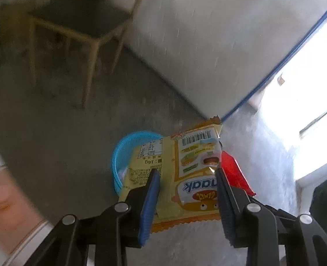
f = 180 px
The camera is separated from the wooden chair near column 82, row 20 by 532mm.
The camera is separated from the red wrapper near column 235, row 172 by 231mm.
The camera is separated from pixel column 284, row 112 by 2017mm.
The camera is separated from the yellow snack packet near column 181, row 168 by 129mm.
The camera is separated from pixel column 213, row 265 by 636mm.
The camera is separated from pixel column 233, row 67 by 909mm.
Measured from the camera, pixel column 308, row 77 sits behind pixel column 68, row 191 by 1244mm.
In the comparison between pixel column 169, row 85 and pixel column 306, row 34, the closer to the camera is pixel column 306, row 34.
